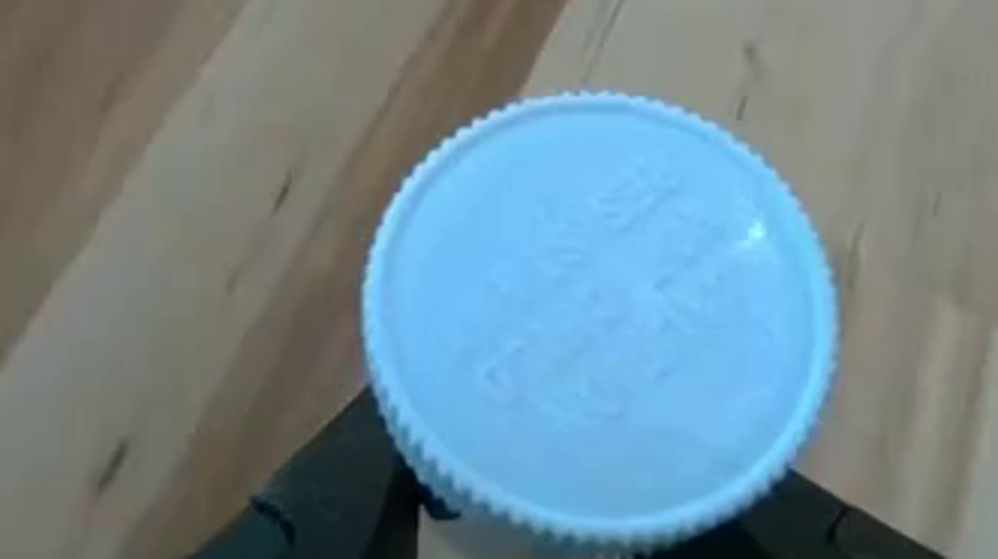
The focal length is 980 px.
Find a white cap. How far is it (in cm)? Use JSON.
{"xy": [599, 296], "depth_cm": 6.4}
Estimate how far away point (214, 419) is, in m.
0.120
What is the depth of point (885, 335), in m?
0.137
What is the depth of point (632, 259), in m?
0.065
